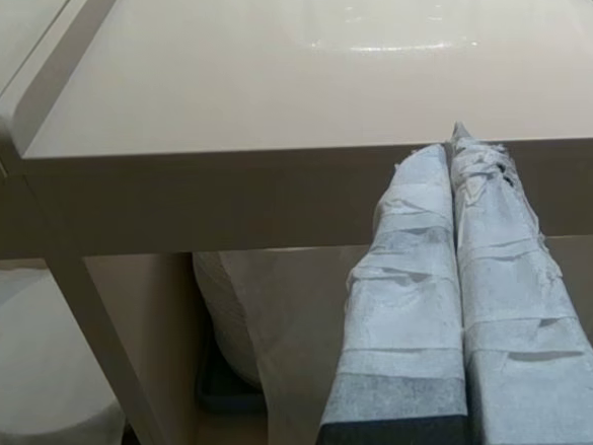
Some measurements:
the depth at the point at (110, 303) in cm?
approximately 58.9cm

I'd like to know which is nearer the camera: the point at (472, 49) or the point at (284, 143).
the point at (284, 143)

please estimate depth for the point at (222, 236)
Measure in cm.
approximately 49.6cm

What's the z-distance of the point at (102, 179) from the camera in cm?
approximately 45.9cm

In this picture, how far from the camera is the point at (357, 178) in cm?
approximately 44.3cm

